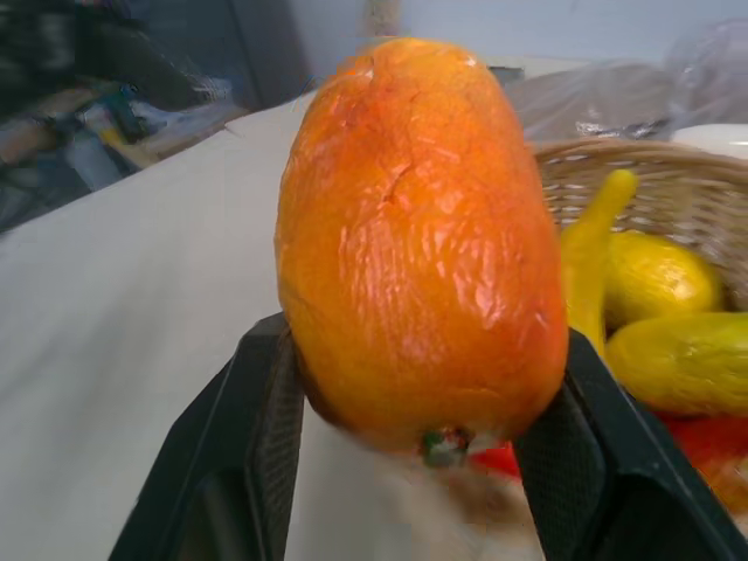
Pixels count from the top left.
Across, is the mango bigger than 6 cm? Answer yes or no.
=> no
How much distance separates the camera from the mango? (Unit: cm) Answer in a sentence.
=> Relative to the camera, the mango sits at a depth of 6.3 cm.
